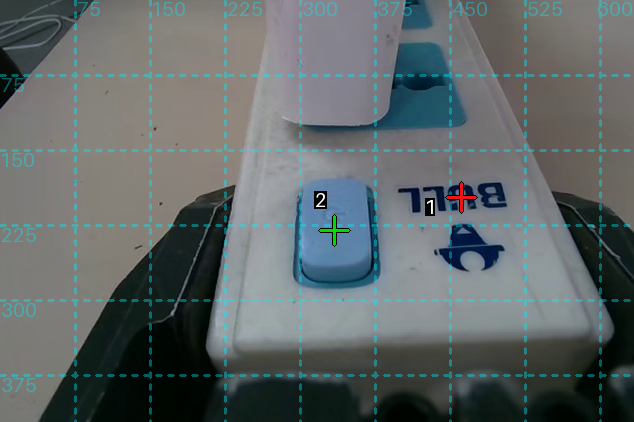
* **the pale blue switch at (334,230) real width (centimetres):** 1.2
